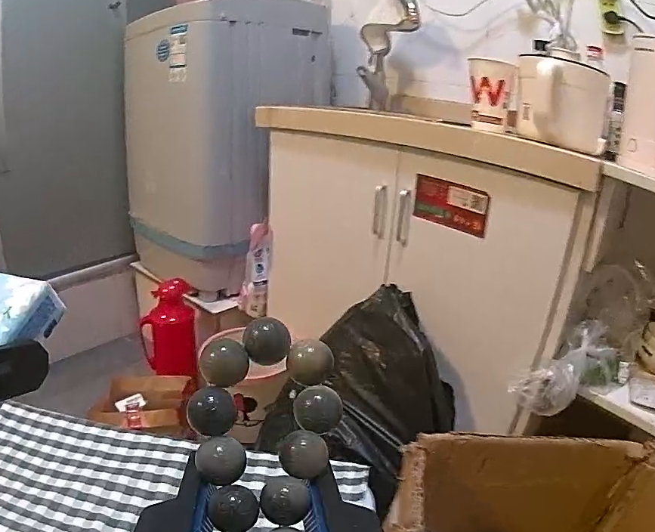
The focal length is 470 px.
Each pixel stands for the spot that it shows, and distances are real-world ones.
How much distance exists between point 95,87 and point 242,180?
0.602 m

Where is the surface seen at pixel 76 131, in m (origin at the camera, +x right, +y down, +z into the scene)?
(-0.734, -0.437, 1.234)

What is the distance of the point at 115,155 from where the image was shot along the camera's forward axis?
1351 mm

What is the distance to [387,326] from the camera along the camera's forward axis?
825 mm

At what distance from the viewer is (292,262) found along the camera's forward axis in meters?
1.099

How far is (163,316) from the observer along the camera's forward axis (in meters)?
1.114

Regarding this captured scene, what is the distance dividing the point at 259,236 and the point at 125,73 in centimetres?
70.0

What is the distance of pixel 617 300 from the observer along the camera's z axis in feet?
2.433

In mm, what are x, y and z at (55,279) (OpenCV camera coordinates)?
(-852, 19, 1300)

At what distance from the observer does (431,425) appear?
75.2 centimetres

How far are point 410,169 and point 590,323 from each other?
1.362 feet

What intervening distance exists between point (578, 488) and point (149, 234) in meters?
1.261

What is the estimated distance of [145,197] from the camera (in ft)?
4.209

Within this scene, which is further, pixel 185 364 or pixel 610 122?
pixel 185 364

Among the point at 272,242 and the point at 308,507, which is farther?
the point at 272,242

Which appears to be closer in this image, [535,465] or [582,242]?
[535,465]

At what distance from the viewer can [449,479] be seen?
1.044 ft
